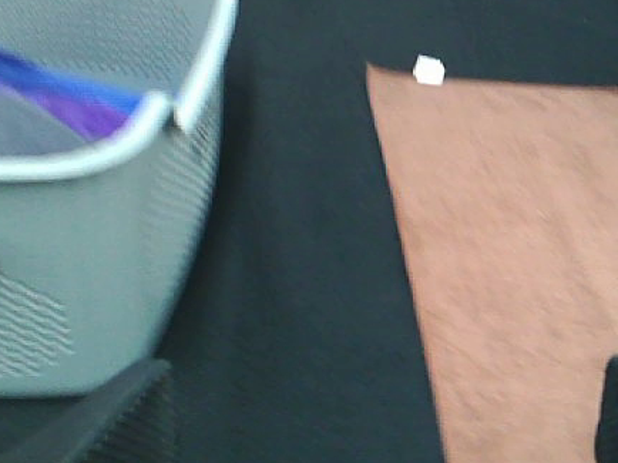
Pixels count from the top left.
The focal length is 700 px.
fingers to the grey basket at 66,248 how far 26.7 cm from the fingertips.
